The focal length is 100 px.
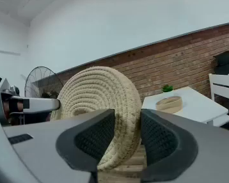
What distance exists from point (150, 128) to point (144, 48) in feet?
4.390

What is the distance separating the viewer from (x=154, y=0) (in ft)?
2.858

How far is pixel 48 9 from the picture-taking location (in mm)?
1612

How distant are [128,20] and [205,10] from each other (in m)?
1.129

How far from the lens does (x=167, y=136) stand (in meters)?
0.070

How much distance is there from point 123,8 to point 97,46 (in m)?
0.697

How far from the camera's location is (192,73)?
1.053 meters

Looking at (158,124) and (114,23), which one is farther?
(114,23)

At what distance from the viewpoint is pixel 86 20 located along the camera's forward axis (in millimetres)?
1298

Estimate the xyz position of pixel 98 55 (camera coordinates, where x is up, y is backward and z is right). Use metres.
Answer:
(0.517, -1.345, -0.249)

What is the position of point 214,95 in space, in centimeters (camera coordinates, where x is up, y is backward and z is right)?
(-13.0, -87.1, 121.1)

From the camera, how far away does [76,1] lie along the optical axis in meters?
1.296

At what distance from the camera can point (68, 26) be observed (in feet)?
4.758

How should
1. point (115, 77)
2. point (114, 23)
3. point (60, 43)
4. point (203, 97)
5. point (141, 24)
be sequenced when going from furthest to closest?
point (60, 43)
point (114, 23)
point (141, 24)
point (203, 97)
point (115, 77)

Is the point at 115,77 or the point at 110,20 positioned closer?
the point at 115,77

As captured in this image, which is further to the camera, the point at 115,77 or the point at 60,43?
the point at 60,43

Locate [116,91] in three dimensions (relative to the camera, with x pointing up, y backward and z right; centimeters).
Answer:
(-0.1, -12.9, 0.3)

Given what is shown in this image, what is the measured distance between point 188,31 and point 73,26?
182.4cm

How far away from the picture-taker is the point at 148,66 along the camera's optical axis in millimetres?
1252

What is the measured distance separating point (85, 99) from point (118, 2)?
159.1 centimetres

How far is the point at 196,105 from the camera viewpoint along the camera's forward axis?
24.20 inches

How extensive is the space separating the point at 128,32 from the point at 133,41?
0.470 feet

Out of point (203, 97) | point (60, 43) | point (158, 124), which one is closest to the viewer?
point (158, 124)
